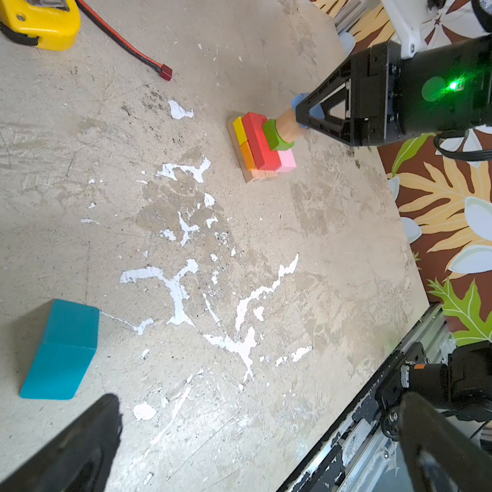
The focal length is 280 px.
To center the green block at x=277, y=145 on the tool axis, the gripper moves 2.4 centimeters to the right and 4.3 centimeters up.
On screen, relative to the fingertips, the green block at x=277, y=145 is higher.
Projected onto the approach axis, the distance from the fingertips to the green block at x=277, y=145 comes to 27.7 centimeters.
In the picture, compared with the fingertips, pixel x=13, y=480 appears lower.
